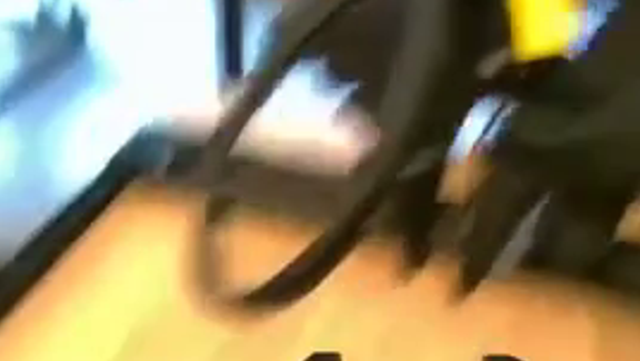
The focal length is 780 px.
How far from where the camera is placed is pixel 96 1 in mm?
3009

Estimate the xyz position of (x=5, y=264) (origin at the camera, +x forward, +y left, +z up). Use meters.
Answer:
(0.537, 0.219, -0.059)

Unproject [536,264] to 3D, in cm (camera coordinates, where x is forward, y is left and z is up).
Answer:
(57.0, -16.1, -6.3)

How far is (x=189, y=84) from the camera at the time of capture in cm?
262.3

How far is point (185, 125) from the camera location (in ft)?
2.286

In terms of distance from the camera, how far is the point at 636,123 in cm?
24.4

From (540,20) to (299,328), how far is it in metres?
0.316

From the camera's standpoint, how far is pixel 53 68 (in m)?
2.689

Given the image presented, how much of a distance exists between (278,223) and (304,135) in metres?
0.120

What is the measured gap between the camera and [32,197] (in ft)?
6.850

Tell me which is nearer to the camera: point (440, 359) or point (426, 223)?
point (426, 223)

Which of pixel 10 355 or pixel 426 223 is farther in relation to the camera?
pixel 10 355

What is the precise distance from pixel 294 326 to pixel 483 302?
0.451 feet

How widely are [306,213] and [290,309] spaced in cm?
9.8

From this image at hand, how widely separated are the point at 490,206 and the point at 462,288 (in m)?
0.046

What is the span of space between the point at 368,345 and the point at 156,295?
0.511ft

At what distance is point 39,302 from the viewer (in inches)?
21.18

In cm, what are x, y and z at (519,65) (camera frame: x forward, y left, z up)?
(26.2, -6.6, 3.8)

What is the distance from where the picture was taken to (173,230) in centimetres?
60.8

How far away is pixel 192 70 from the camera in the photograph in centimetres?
270.1
